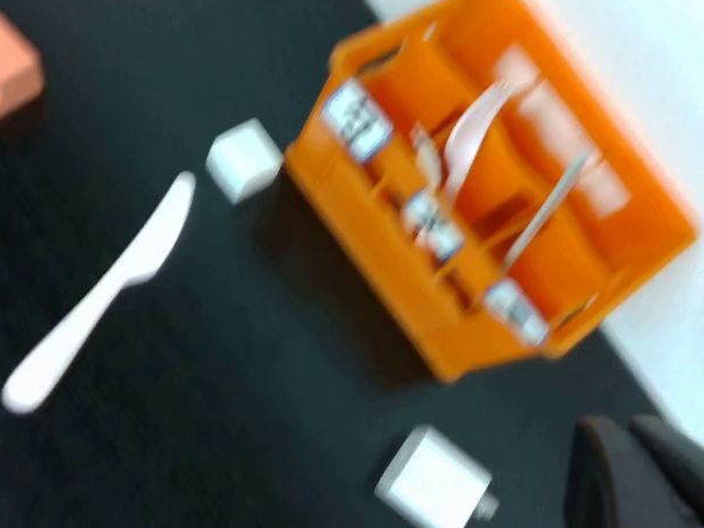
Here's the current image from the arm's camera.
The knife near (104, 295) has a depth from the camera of 421mm.
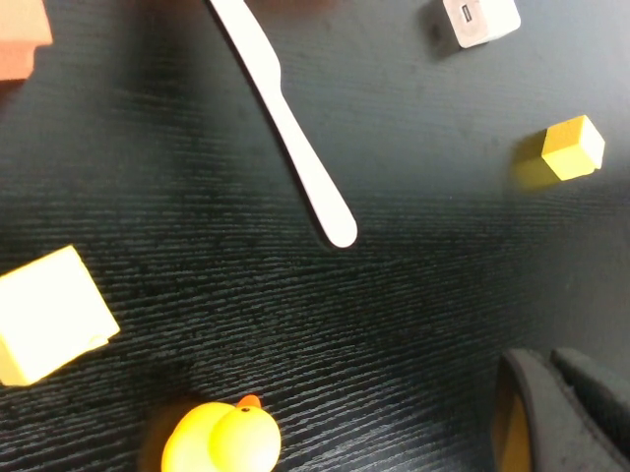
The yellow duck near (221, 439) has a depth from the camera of 256mm.
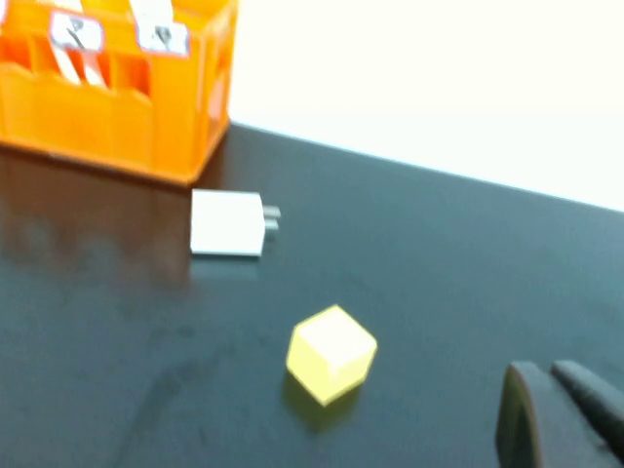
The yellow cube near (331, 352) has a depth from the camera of 342mm.
